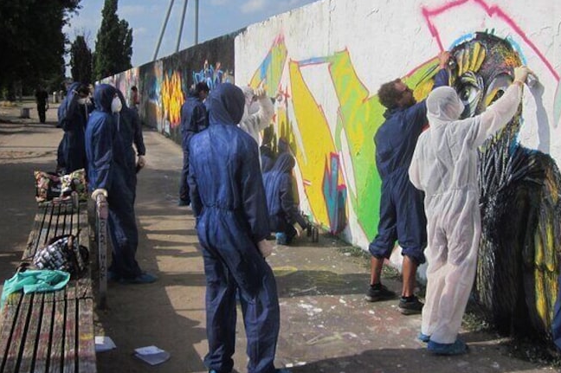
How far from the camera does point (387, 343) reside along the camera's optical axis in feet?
13.0

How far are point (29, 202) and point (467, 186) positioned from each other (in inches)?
280

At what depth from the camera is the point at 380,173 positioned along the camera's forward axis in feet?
14.6

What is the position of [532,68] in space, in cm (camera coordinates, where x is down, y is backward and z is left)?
(-75, -359, -160)

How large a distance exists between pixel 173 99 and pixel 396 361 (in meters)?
15.4

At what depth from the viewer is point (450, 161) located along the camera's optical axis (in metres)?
3.58

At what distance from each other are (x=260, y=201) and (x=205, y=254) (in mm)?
481

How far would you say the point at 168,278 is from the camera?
5.47 metres

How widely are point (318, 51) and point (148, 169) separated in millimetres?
6593

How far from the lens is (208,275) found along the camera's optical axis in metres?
3.35

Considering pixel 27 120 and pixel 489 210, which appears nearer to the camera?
pixel 489 210

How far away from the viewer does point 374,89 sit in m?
5.53

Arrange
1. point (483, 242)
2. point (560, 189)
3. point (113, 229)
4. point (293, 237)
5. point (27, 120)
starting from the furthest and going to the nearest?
point (27, 120)
point (293, 237)
point (113, 229)
point (483, 242)
point (560, 189)

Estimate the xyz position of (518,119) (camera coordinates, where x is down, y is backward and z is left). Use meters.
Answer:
(-0.44, -3.77, -1.58)

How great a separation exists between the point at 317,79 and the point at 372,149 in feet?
5.05

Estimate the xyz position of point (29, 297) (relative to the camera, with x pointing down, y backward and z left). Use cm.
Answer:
(64, -336, 145)

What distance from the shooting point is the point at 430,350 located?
3752mm

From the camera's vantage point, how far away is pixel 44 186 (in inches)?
232

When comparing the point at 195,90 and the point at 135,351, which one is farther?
the point at 195,90

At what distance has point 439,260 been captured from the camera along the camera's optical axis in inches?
146

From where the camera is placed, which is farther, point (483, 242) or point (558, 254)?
point (483, 242)

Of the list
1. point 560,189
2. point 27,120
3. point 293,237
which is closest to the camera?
point 560,189

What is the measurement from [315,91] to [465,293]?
3.74 meters
